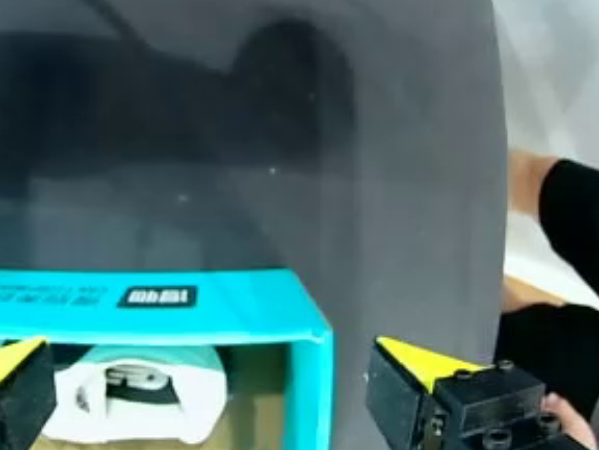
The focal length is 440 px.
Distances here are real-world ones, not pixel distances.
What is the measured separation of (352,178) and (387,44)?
0.424ft

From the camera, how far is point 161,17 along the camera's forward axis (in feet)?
1.113

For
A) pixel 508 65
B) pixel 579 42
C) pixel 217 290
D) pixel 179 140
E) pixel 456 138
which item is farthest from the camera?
pixel 508 65

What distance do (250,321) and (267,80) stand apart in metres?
0.209

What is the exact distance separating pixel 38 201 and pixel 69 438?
0.209 meters

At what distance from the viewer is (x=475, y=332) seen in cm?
44.7

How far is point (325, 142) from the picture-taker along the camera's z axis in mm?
384

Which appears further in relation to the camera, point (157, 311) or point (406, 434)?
point (157, 311)

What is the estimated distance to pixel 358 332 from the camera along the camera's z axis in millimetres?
418

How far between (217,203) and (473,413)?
32.3 centimetres

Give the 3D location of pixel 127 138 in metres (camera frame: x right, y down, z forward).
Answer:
(-0.146, -0.073, 0.351)

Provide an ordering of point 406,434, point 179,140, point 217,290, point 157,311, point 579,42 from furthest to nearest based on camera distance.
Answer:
point 579,42, point 179,140, point 217,290, point 157,311, point 406,434

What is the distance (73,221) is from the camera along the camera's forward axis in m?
0.352

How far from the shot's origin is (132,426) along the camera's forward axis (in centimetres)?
29.3

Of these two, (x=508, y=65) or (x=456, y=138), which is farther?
(x=508, y=65)

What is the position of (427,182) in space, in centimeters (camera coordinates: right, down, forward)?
(12.3, -3.8, 40.9)

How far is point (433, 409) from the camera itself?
8.1 cm

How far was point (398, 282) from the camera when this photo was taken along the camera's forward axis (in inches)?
16.45

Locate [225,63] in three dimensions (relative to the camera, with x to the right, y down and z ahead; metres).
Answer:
(-0.061, -0.138, 0.357)

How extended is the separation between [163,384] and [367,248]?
0.214 metres

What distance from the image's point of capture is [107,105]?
13.48 inches

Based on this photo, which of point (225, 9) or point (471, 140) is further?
point (471, 140)

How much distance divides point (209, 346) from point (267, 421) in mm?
139
